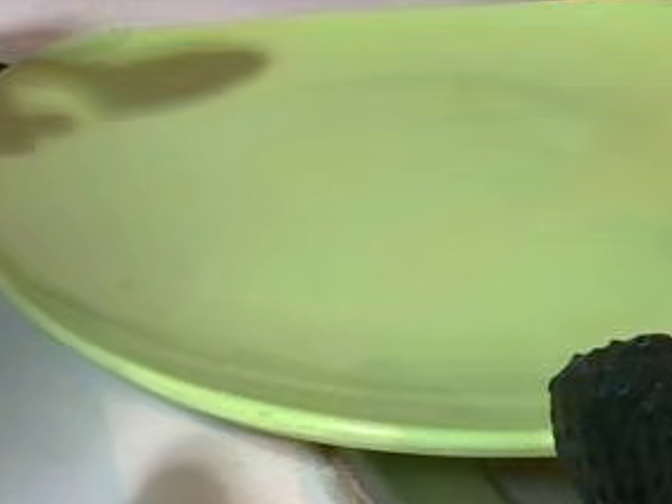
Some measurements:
Prompt: Give me the depth of pixel (449, 192). Measure in mm. Roughly is fine.
Response: 218 mm

Prompt: What distance separates pixel (638, 190) from the camera, in mm? Roughly is fine.
Response: 216 mm

Prompt: Is pixel (397, 22) or pixel (348, 360) the nearer one?
Response: Pixel (348, 360)

Prompt: At what distance from the camera does pixel (134, 451) appear, in mm? Roughly is fine.
Response: 167 mm

Prompt: What's the camera depth reading for pixel (652, 379), in mm? Roughly is fine.
Response: 89 mm

Prompt: What is the depth value of pixel (173, 85), in mm? Roughly is fine.
Response: 274 mm

